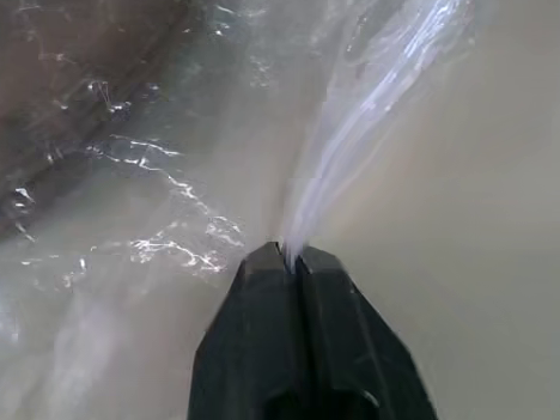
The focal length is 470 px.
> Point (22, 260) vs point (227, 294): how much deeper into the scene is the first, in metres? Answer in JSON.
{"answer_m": 0.025}
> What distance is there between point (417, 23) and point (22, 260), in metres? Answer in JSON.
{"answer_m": 0.100}
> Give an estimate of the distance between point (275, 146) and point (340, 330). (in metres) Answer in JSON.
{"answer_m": 0.052}
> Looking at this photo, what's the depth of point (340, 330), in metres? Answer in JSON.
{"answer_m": 0.065}
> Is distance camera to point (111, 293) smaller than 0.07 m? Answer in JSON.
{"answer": false}
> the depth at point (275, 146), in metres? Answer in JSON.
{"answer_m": 0.106}
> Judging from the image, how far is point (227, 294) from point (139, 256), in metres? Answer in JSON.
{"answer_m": 0.030}
